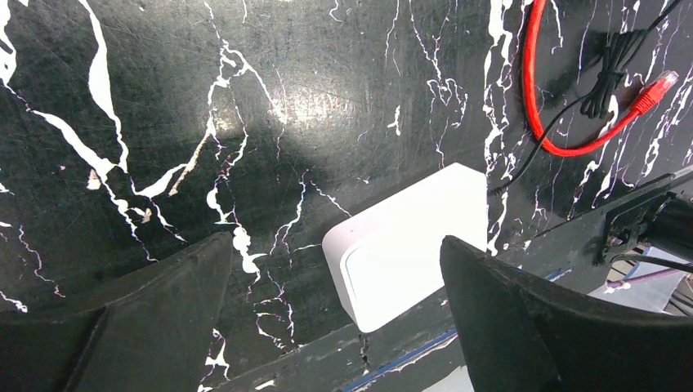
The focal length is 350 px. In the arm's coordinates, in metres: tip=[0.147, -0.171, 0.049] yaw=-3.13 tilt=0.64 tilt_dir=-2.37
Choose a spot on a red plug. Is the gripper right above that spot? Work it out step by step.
Red plug: pixel (653, 93)
Where the gripper would land: (298, 204)
Gap right in the picture ≈ 0.314 m
Gap up in the picture ≈ 0.035 m
Picture right, in the arm's axes = (cos(yaw), sin(yaw)) = (cos(-3.13), sin(-3.13)) = (-1.000, -0.012)
Picture up, in the arm's axes = (-sin(yaw), cos(yaw)) = (0.012, -1.000)
Move = gap right * picture right + gap up * picture up = 0.314 * (-1.000, -0.012) + 0.035 * (0.012, -1.000) = (-0.314, -0.039) m
Goal = tip + move = (0.147, -0.171) + (-0.314, -0.039) = (-0.167, -0.210) m
Distance to move = sqrt((-0.314)^2 + (-0.039)^2) = 0.316 m
Lined up (within 0.02 m)? 0.316 >= 0.02, so no
